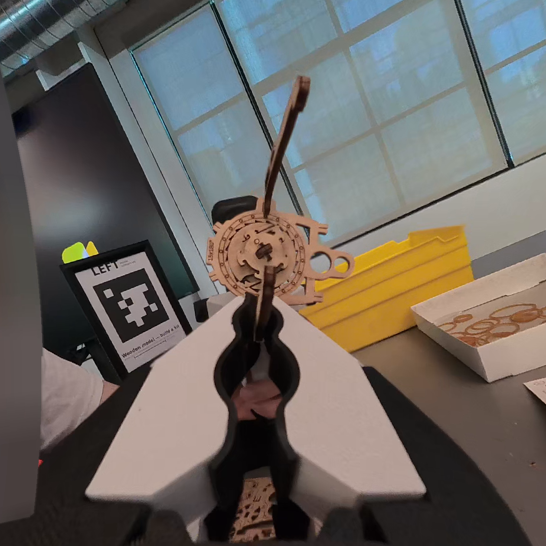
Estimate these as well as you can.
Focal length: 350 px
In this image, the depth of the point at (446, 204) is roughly 2.820 meters.
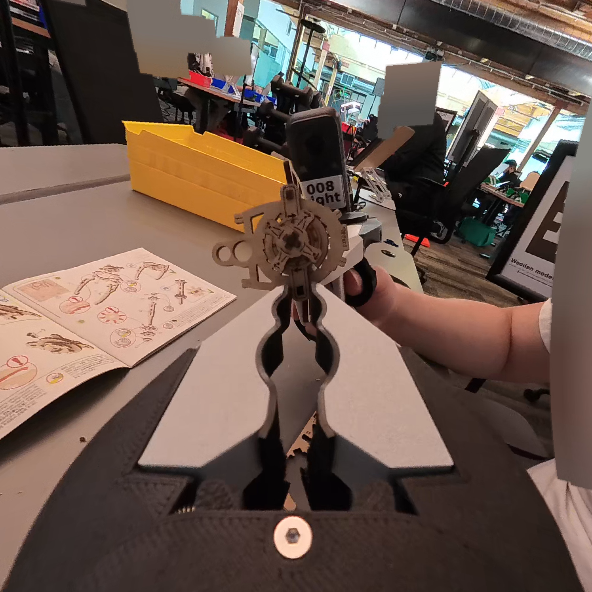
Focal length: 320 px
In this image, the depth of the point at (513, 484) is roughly 0.058 meters.
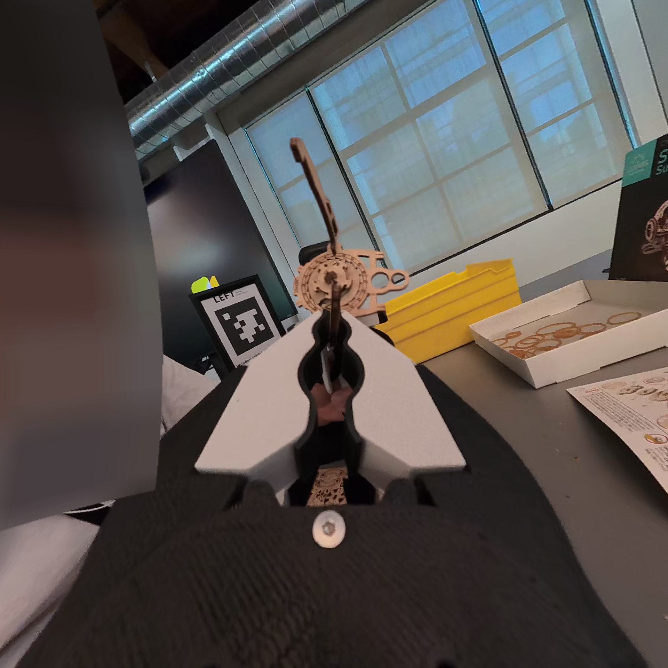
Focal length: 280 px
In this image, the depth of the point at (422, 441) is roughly 0.070 meters.
